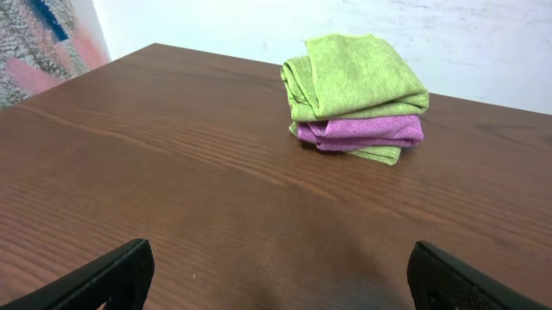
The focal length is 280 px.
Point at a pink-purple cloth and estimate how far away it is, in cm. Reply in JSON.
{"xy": [338, 134], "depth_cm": 32.3}
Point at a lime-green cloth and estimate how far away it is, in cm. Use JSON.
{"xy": [384, 154], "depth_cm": 36.1}
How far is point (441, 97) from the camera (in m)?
0.541
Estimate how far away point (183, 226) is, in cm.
28.2
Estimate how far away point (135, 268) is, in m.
0.085
